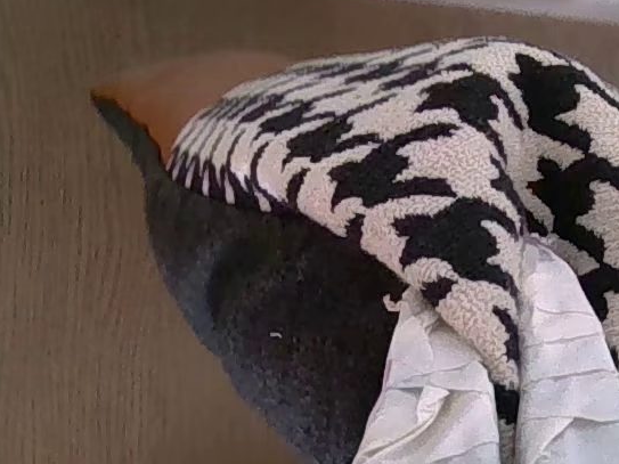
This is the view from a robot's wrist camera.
How far away from the viewer does pixel (497, 289) sit?
[a] 19.3 cm
[b] 5.6 cm
[c] 3.0 cm
[d] 10.3 cm
d
How far away from the viewer does pixel (469, 112) sit?
[a] 6.7 cm
[b] 13.5 cm
[c] 27.3 cm
[d] 3.3 cm
b
How far away from the viewer does pixel (515, 106) sit?
[a] 7.0 cm
[b] 14.2 cm
b
How far away from the viewer does pixel (98, 440) sit?
[a] 16.0 cm
[b] 63.7 cm
[c] 127.3 cm
[d] 31.9 cm
b
